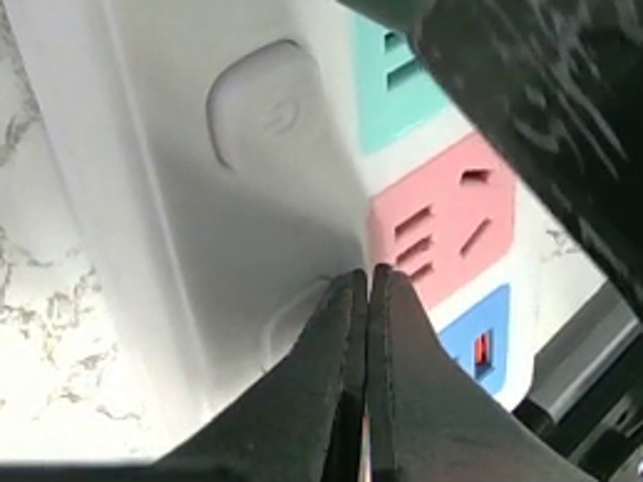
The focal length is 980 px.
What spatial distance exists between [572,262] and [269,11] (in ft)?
0.582

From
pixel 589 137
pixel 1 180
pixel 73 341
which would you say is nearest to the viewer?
pixel 589 137

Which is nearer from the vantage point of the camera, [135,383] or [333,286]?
[333,286]

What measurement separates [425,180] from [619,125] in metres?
0.073

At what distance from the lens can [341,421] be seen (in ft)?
0.303

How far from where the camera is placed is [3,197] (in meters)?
0.139

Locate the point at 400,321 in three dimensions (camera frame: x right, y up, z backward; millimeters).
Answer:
(10, -10, -120)

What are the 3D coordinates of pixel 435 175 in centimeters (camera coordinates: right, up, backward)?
(1.8, 1.0, -15.3)

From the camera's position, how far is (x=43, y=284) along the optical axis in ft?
0.500

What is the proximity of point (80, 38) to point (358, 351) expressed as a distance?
0.164 feet

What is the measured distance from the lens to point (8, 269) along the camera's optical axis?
146 mm

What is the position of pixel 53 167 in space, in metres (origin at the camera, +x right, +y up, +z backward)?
(-0.038, 0.011, -0.142)

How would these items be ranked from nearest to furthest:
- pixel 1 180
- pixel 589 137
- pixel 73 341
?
pixel 589 137 < pixel 1 180 < pixel 73 341

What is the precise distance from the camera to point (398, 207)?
15.1cm

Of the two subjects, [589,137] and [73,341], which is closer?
[589,137]

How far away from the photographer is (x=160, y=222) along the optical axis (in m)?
0.131

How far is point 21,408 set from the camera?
0.163 metres

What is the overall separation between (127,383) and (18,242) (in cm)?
4.2

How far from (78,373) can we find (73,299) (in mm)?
16

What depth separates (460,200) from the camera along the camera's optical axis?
0.525 ft

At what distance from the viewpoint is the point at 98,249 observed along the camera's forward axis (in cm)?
15.2

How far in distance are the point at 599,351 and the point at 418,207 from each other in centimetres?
19.0
